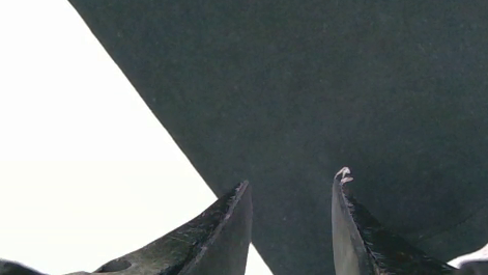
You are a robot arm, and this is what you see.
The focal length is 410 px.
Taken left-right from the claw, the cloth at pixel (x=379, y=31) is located 4 cm right.
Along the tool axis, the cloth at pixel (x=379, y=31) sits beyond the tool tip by 8 cm.
